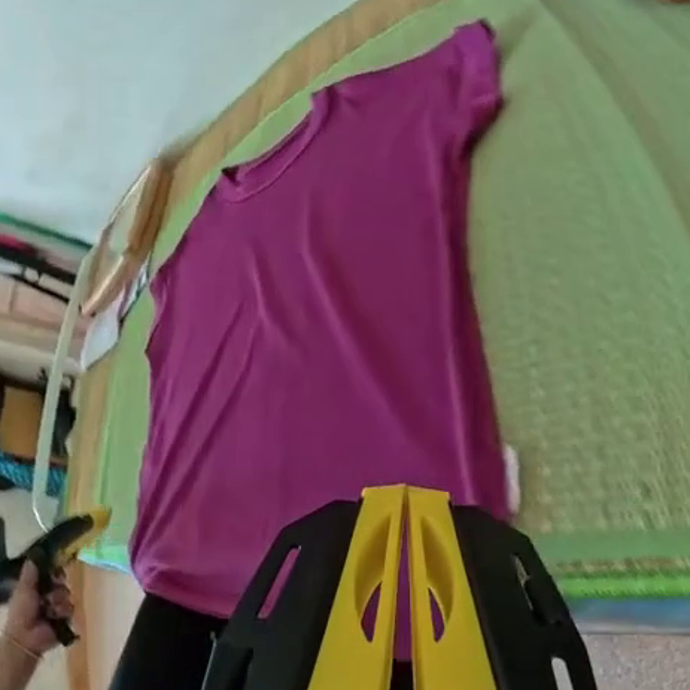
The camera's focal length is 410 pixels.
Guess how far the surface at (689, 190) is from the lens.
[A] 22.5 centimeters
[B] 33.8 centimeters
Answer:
[A]
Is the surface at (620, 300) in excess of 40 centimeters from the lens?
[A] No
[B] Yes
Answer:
[A]
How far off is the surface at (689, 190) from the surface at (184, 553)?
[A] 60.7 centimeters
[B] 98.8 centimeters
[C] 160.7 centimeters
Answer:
[A]
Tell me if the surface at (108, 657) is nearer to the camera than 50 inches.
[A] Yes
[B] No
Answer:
[B]
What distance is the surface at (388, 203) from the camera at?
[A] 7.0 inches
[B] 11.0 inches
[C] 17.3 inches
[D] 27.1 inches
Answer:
[C]
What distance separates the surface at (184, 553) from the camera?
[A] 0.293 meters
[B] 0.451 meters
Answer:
[B]
